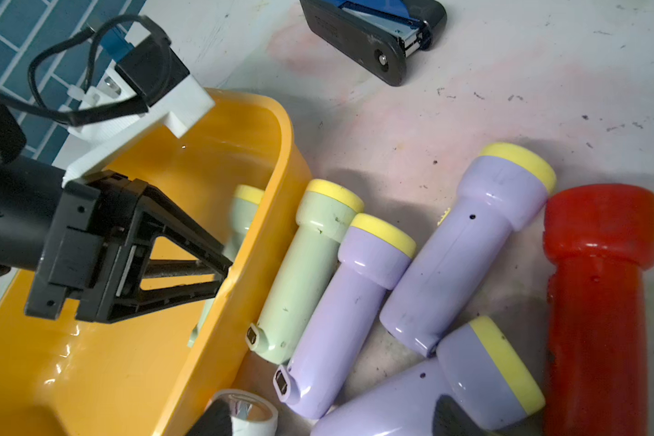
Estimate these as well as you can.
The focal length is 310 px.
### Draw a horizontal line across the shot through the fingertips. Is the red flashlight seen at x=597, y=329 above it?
Yes.

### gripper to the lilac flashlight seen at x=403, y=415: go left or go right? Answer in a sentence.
The side of the gripper that the lilac flashlight seen at x=403, y=415 is on is the right.

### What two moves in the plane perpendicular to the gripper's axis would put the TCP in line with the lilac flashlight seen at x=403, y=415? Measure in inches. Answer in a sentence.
The sideways and vertical offset from the gripper's axis to the lilac flashlight seen at x=403, y=415 is 1.6 in to the right and 2.4 in down.

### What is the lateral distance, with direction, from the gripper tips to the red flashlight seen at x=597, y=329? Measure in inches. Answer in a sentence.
Measured sideways from the fingers, the position of the red flashlight seen at x=597, y=329 is 4.9 in to the right.

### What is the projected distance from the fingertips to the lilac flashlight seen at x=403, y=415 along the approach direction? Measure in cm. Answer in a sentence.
The forward distance from the fingertips along the gripper's axis to the lilac flashlight seen at x=403, y=415 is 4.2 cm.

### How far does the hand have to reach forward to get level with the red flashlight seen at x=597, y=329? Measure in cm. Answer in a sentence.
The along-axis distance from the fingertips to the red flashlight seen at x=597, y=329 works out to 4.7 cm.

